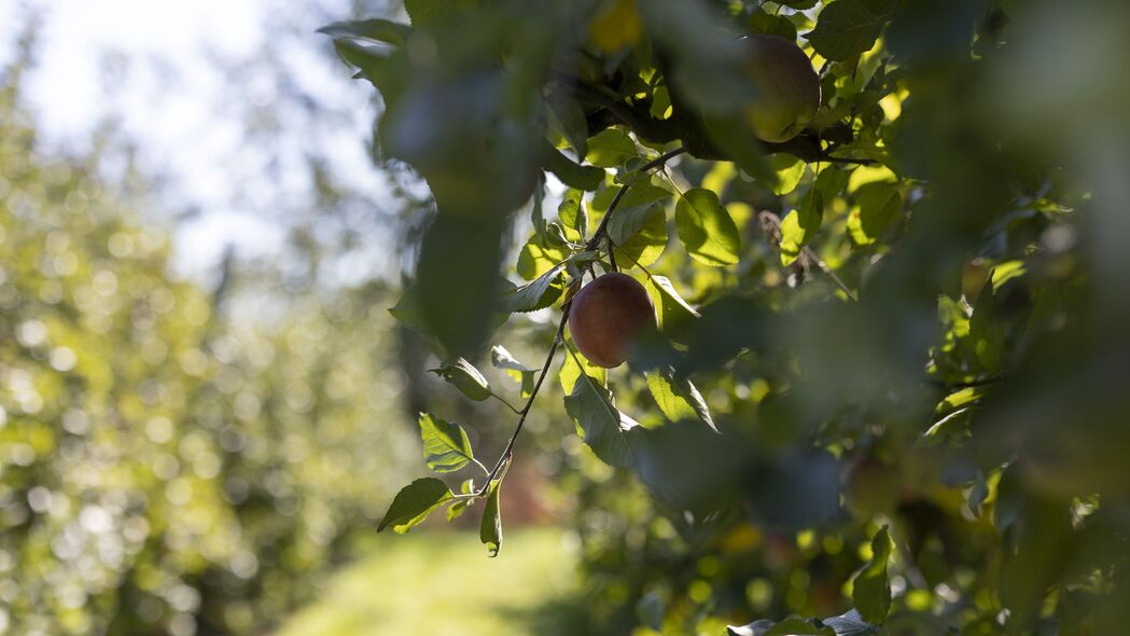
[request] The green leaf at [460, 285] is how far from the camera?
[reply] 23.3 in
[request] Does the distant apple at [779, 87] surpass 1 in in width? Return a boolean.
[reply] true
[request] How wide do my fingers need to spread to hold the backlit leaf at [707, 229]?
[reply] 1.6 in
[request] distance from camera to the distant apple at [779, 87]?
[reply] 34.5 in
